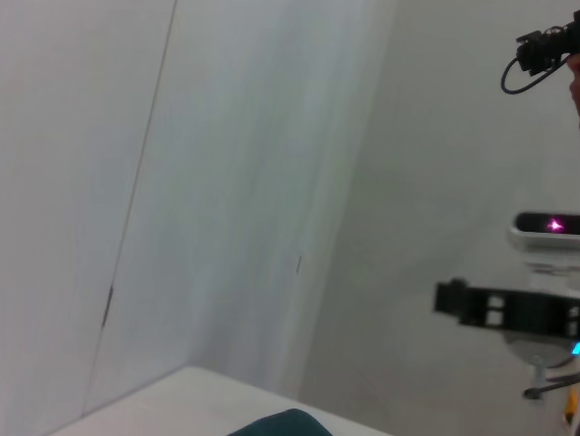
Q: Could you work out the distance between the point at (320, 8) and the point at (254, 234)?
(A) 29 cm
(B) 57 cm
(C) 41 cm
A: (C)
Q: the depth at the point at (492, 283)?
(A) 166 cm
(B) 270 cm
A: (A)
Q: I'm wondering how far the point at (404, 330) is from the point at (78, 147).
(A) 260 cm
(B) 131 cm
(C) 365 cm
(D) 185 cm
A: (B)
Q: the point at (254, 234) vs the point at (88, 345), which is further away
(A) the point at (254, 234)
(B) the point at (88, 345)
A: (A)
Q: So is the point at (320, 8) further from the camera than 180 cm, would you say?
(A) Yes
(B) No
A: (B)
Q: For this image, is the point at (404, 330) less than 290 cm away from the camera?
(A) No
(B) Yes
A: (B)
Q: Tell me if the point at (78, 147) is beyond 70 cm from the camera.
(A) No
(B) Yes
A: (A)
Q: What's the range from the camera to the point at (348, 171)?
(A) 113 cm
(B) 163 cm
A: (B)
